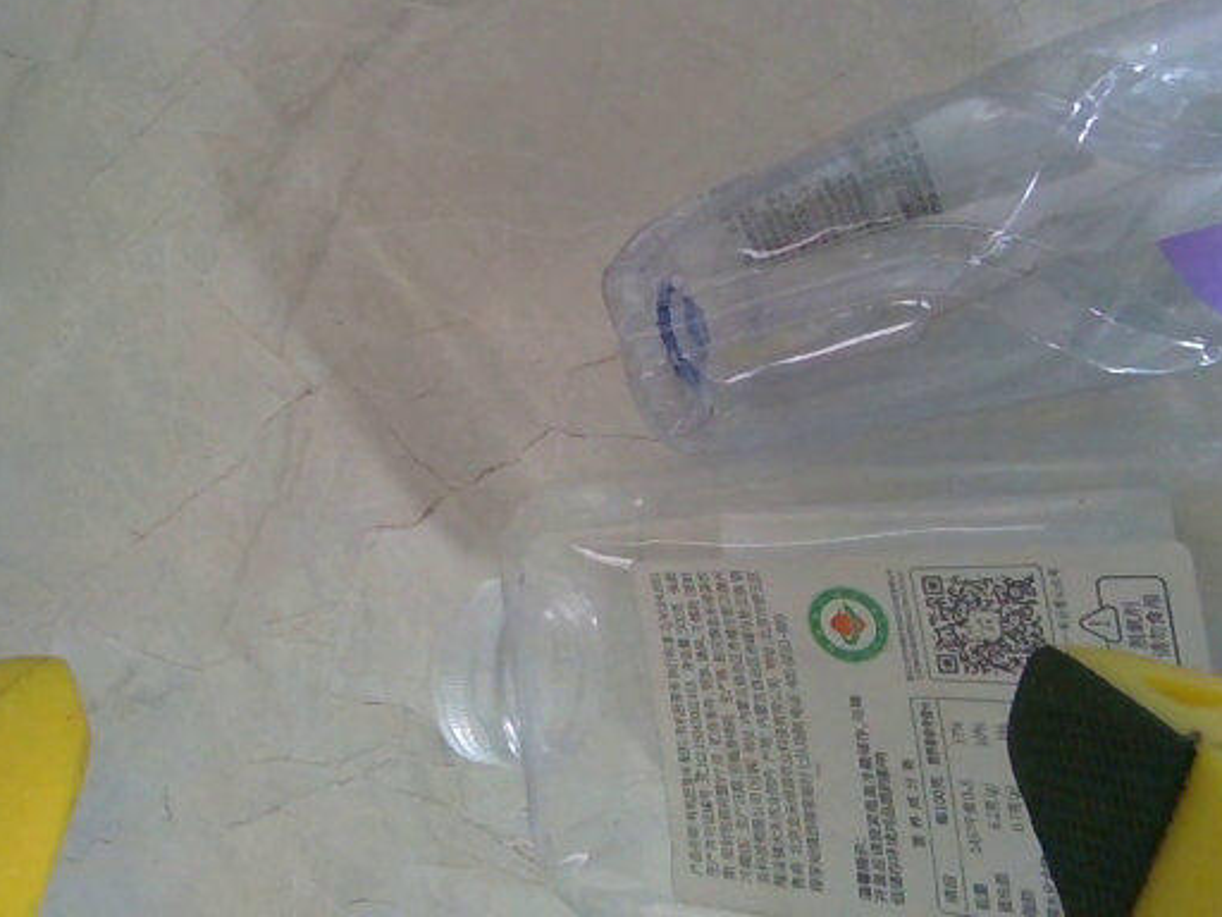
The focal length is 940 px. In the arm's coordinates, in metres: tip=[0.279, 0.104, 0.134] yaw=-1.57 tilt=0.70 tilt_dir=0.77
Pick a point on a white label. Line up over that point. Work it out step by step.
White label: pixel (834, 684)
Where the gripper would land: (769, 566)
Gap right in the picture ≈ 0.010 m
Gap up in the picture ≈ -0.018 m
Picture right, in the arm's axes = (cos(yaw), sin(yaw)) = (cos(-1.57), sin(-1.57)) = (0.001, -1.000)
Picture up, in the arm's axes = (-sin(yaw), cos(yaw)) = (1.000, 0.001)
Move = gap right × picture right + gap up × picture up = 0.010 × (0.001, -1.000) + (-0.018) × (1.000, 0.001) = (-0.018, -0.010) m
Goal = tip + move = (0.279, 0.104) + (-0.018, -0.010) = (0.261, 0.094) m
Length of the move = √((-0.018)² + (-0.010)²) = 0.021 m
Lined up to begin with (within 0.02 m)? 0.021 ≥ 0.02, so no
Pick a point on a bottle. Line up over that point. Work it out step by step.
Bottle: pixel (1056, 225)
Where the gripper would land: (769, 566)
Gap right in the picture ≈ 0.042 m
Gap up in the picture ≈ 0.060 m
Picture right, in the arm's axes = (cos(yaw), sin(yaw)) = (cos(-1.57), sin(-1.57)) = (0.001, -1.000)
Picture up, in the arm's axes = (-sin(yaw), cos(yaw)) = (1.000, 0.001)
Move = gap right × picture right + gap up × picture up = 0.042 × (0.001, -1.000) + 0.060 × (1.000, 0.001) = (0.060, -0.042) m
Goal = tip + move = (0.279, 0.104) + (0.060, -0.042) = (0.339, 0.062) m
Length of the move = √(0.060² + (-0.042)²) = 0.073 m
Lined up to begin with (within 0.02 m)? 0.073 ≥ 0.02, so no
